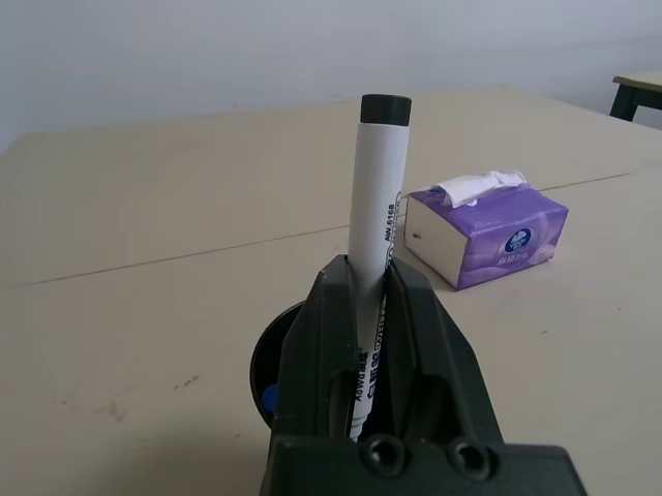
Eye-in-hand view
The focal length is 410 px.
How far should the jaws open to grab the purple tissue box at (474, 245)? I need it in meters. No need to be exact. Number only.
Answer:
0.08
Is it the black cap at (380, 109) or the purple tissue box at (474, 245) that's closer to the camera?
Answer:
black cap
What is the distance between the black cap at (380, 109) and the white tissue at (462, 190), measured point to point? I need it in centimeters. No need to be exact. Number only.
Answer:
29
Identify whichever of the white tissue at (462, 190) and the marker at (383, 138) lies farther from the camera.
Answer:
white tissue
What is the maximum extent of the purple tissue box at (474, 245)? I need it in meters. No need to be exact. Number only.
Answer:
0.15
